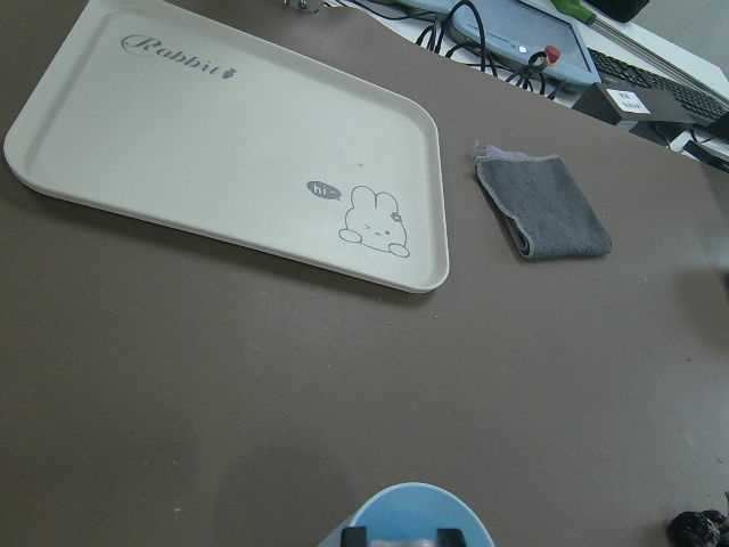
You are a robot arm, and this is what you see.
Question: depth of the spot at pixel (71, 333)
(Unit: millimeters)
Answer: 283 mm

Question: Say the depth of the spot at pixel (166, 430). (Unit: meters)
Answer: 0.277 m

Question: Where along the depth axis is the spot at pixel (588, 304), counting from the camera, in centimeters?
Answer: 47.8 cm

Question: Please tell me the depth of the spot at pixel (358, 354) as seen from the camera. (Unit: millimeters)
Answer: 350 mm

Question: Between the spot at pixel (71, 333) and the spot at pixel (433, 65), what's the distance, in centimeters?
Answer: 46.7 cm

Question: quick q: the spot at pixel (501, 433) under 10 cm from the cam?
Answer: no

